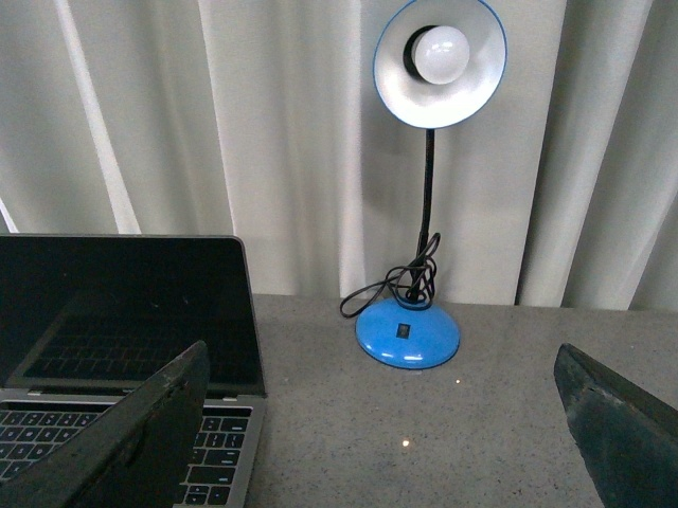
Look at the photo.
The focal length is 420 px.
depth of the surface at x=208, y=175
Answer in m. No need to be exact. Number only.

0.61

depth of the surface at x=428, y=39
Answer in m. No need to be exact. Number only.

0.37

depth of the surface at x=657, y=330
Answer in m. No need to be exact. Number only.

0.58

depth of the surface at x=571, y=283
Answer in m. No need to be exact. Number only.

0.63

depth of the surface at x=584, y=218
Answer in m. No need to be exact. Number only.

0.55

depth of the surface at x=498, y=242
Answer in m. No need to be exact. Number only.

0.58

